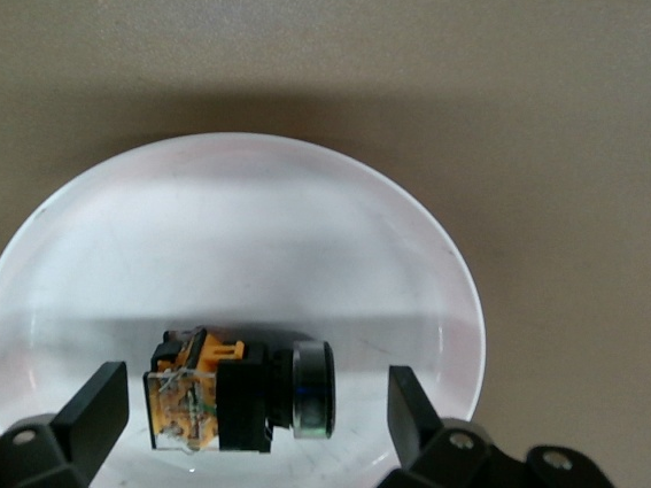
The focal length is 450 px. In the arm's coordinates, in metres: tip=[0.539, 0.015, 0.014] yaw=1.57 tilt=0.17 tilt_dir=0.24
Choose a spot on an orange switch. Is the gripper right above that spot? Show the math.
Orange switch: pixel (198, 397)
Going straight down, the gripper lands at: (261, 376)
Gap right in the picture ≈ -0.022 m
Gap up in the picture ≈ -0.001 m
Picture right, in the arm's axes = (cos(yaw), sin(yaw)) = (cos(1.57), sin(1.57)) = (0.001, 1.000)
Picture up, in the arm's axes = (-sin(yaw), cos(yaw)) = (-1.000, 0.001)
Move = gap right × picture right + gap up × picture up = -0.022 × (0.001, 1.000) + (-0.001) × (-1.000, 0.001) = (0.001, -0.022) m
Target = tip + move = (0.539, 0.015) + (0.001, -0.022) = (0.540, -0.007) m
Length of the move = √(0.001² + (-0.022)²) = 0.022 m
Lined up (within 0.02 m)? 0.022 ≥ 0.02, so no
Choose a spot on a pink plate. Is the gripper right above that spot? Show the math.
Pink plate: pixel (232, 225)
Going straight down, the gripper lands at: (261, 376)
Gap right in the picture ≈ -0.009 m
Gap up in the picture ≈ 0.054 m
Picture right, in the arm's axes = (cos(yaw), sin(yaw)) = (cos(1.57), sin(1.57)) = (0.001, 1.000)
Picture up, in the arm's axes = (-sin(yaw), cos(yaw)) = (-1.000, 0.001)
Move = gap right × picture right + gap up × picture up = -0.009 × (0.001, 1.000) + 0.054 × (-1.000, 0.001) = (-0.054, -0.009) m
Target = tip + move = (0.539, 0.015) + (-0.054, -0.009) = (0.485, 0.006) m
Length of the move = √((-0.054)² + (-0.009)²) = 0.055 m
Lined up (within 0.02 m)? 0.055 ≥ 0.02, so no
